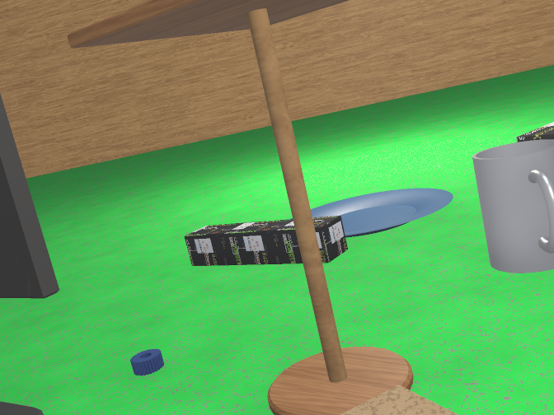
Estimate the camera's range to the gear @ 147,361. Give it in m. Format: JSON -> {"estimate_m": 0.499}
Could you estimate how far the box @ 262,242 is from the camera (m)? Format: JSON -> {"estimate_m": 0.731}
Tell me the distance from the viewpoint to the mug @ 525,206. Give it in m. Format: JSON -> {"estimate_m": 0.515}
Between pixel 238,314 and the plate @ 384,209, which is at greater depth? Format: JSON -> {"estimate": "plate @ 384,209"}
